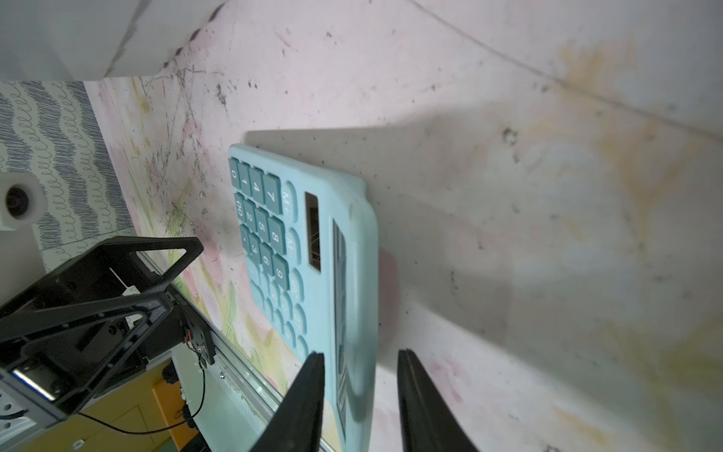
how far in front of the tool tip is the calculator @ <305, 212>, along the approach Around 0.035m forward.
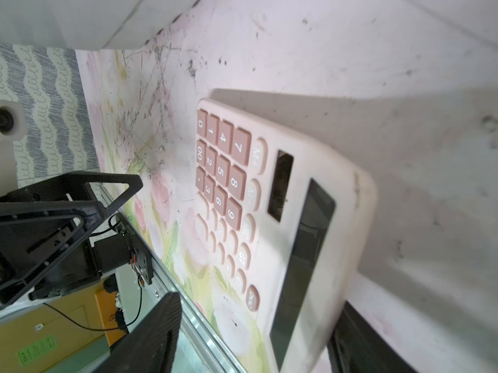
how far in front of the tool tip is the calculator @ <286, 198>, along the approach Around 0.021m forward.
